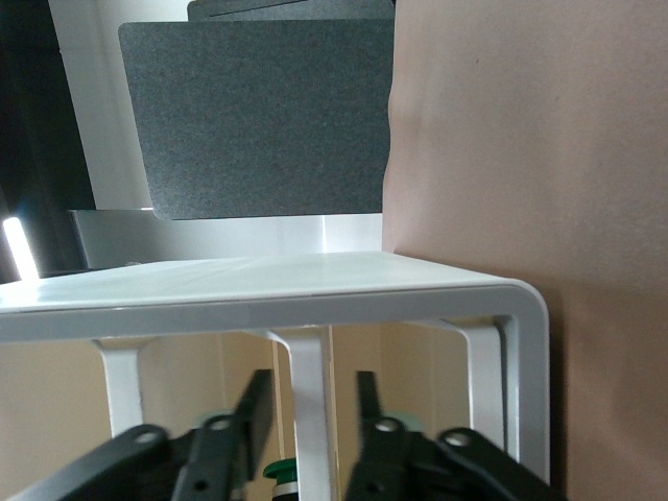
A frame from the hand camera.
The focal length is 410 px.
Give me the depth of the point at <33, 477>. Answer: about 17.4 cm
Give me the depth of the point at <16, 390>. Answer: about 16.8 cm
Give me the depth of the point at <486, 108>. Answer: about 20.3 cm
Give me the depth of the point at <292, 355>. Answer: about 14.2 cm
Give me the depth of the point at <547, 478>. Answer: about 14.6 cm
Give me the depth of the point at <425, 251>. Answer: about 33.7 cm
